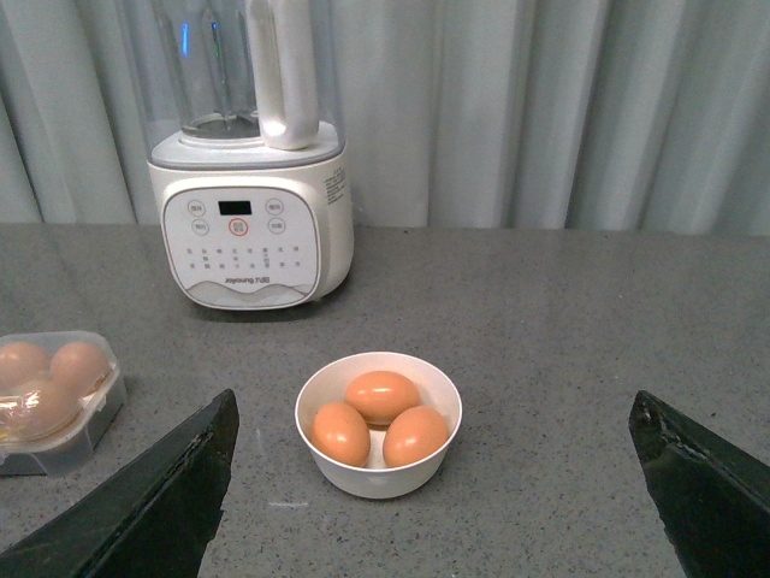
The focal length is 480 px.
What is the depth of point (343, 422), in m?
0.335
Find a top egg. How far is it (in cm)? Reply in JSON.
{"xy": [380, 394], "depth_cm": 36.4}
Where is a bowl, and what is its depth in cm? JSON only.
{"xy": [375, 481], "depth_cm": 30.6}
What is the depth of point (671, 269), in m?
0.619
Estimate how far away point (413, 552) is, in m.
0.297
